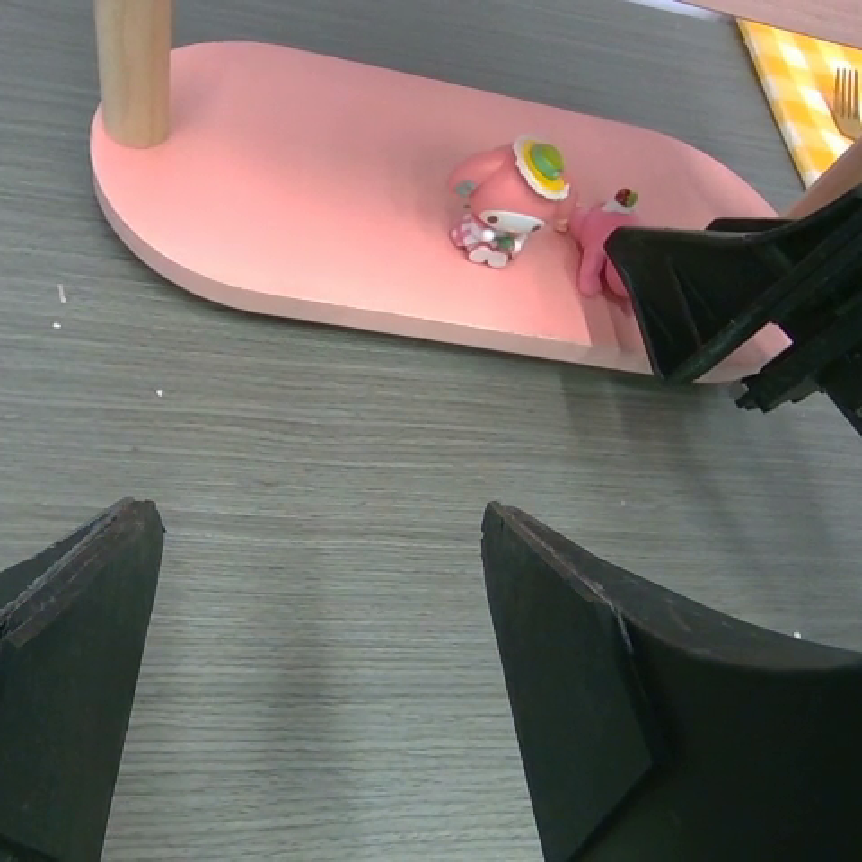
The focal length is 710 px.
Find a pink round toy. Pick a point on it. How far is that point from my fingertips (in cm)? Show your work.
Where the fingertips would meet: at (319, 521), depth: about 14.9 cm
Pink round toy: at (516, 187), depth: about 29.5 cm
Forward = object depth - fingertip depth = 29.5 - 14.9 = 14.6 cm
Right of the fingertips: about 7.9 cm
Down from the fingertips: about -12.2 cm
Total distance = sqrt(forward^2 + right^2 + down^2) = sqrt(14.6^2 + 7.9^2 + (-12.2)^2) = 20.6 cm
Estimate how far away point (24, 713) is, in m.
0.085
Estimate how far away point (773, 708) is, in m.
0.053
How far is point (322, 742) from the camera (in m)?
0.251
